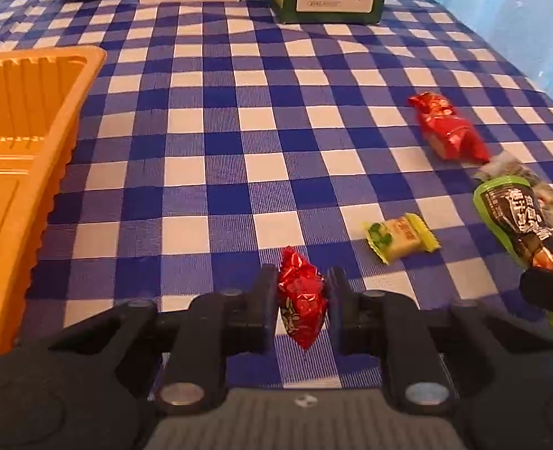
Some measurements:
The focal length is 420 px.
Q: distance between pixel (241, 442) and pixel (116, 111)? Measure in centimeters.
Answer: 31.3 centimeters
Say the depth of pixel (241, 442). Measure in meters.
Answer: 0.054 meters
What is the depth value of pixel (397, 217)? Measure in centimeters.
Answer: 26.7 centimeters
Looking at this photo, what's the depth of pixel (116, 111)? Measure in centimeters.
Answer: 31.4 centimeters
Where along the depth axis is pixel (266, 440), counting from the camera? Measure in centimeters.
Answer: 5.5 centimeters
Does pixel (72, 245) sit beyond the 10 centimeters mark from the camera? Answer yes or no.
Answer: Yes
